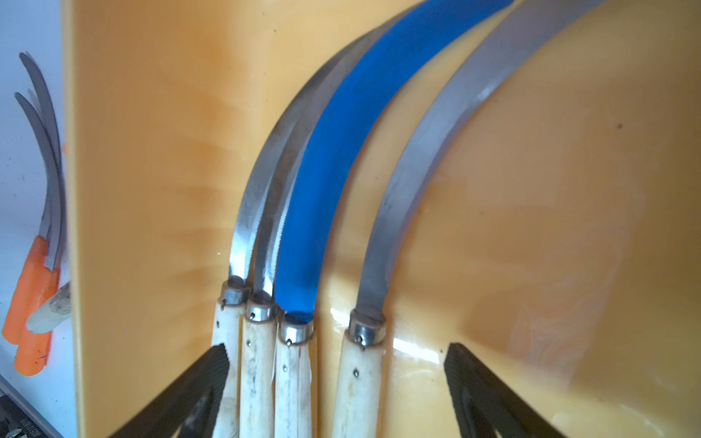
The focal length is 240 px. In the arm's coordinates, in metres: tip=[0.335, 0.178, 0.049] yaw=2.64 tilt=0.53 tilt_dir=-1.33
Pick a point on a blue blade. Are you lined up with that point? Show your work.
Blue blade: pixel (330, 152)
Where the gripper would land: (353, 339)
Gap right in the picture ≈ -0.015 m
Gap up in the picture ≈ 0.079 m
Picture right, in the arm's axes = (cos(yaw), sin(yaw)) = (cos(2.64), sin(2.64)) = (-0.877, 0.481)
Picture up, in the arm's axes = (-sin(yaw), cos(yaw)) = (-0.481, -0.877)
Move = gap right × picture right + gap up × picture up = -0.015 × (-0.877, 0.481) + 0.079 × (-0.481, -0.877) = (-0.025, -0.076) m
Goal = tip + move = (0.335, 0.178) + (-0.025, -0.076) = (0.310, 0.102) m
Length of the move = √((-0.025)² + (-0.076)²) = 0.080 m
Lined up (within 0.02 m)? 0.080 ≥ 0.02, so no
